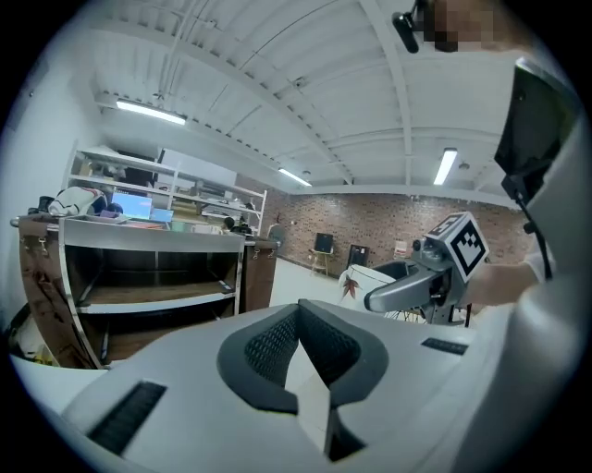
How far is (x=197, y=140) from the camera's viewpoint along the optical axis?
228.5 centimetres

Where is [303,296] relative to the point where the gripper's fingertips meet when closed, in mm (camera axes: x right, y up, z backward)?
(111, -1030, -2278)

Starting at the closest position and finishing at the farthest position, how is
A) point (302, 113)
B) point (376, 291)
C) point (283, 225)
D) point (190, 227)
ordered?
point (376, 291), point (190, 227), point (302, 113), point (283, 225)

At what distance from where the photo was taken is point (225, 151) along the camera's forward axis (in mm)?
2791

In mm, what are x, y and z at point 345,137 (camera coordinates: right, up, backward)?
(833, 1714, -2048)

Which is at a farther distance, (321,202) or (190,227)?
(321,202)

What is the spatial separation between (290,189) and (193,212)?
3364 millimetres

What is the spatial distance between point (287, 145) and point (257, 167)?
1342mm

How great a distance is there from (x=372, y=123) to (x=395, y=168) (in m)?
1.50

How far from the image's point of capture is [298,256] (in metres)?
4.54

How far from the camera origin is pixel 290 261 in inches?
183.11

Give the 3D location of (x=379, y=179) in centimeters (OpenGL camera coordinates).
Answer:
(215.4, 147.8, -319.9)

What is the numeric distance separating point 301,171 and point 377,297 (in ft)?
13.68

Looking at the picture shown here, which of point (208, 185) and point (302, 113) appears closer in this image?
point (302, 113)

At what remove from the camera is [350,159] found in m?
2.70

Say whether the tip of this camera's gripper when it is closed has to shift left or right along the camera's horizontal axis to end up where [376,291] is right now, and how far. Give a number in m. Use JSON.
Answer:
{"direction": "right", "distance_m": 0.078}

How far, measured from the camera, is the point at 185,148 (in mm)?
2188

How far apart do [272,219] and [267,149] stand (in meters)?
2.99

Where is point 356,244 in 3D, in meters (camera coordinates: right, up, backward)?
(1.533, -0.217, -3.444)

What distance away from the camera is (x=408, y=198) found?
2746mm

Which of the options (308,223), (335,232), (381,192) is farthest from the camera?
(308,223)

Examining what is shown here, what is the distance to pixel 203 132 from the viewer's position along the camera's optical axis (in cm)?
200.1

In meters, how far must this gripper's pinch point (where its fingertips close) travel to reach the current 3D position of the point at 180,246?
0.53

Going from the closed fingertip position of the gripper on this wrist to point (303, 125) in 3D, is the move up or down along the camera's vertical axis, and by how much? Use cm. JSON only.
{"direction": "up", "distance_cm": 180.6}

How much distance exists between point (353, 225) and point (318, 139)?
2.27 metres

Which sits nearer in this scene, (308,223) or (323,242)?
(323,242)

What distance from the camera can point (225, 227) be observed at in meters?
2.05
